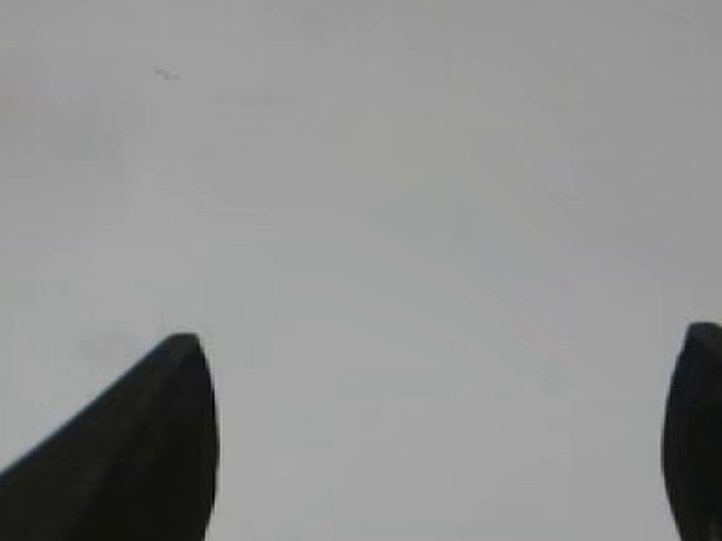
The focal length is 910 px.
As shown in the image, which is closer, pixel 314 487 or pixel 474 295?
pixel 314 487

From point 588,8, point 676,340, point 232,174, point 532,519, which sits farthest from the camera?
point 588,8

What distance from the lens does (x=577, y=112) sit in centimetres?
45.2

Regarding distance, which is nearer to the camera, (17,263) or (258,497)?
(258,497)

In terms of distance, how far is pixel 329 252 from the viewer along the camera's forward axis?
399 millimetres

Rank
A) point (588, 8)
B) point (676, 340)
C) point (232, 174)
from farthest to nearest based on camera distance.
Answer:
point (588, 8), point (232, 174), point (676, 340)

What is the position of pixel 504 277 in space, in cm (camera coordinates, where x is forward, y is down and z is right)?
(39.4, 0.3, 6.2)

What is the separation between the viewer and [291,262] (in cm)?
39.6

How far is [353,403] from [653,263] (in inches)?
5.88

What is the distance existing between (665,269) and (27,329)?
0.265m

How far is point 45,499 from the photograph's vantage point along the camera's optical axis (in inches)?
3.31

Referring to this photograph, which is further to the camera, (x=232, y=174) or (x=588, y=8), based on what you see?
(x=588, y=8)

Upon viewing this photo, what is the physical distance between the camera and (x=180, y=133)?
0.436 meters

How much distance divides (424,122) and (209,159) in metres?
0.104

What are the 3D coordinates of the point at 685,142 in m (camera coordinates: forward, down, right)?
(0.442, -0.064, 0.162)

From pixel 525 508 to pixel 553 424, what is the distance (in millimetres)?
36

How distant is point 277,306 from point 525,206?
123mm

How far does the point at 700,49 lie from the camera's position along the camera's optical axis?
48.4 cm

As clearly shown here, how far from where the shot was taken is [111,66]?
0.460 meters

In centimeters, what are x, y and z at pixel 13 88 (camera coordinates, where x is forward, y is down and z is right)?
(44.9, -8.6, -16.2)

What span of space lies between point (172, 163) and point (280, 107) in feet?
0.196

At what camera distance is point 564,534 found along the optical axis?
1.082 feet

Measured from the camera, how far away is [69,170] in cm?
42.1
